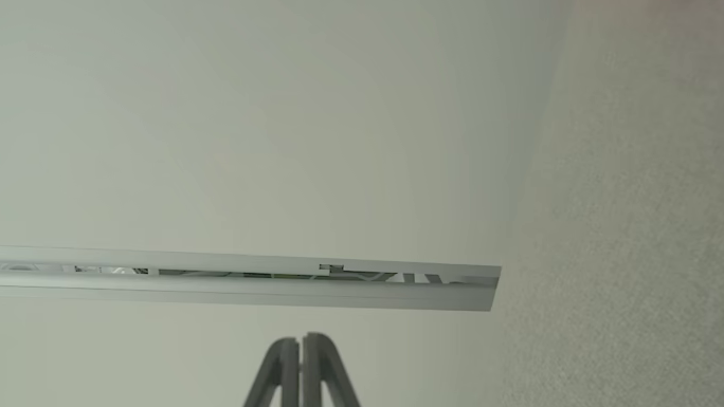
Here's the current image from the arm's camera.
**Question:** How much distance separates the camera from the surface at (56, 372)? Roughly is fine.
**Answer:** about 0.73 m

**Question:** How much distance separates the camera from the surface at (400, 396)? Roughly is fine.
**Answer:** about 0.80 m

**Question:** How much distance separates the camera from the surface at (390, 213)? Roughly is fine.
**Answer:** about 0.71 m

**Question:** How much distance separates the camera from the surface at (304, 252)? Roughly is fine.
**Answer:** about 0.72 m

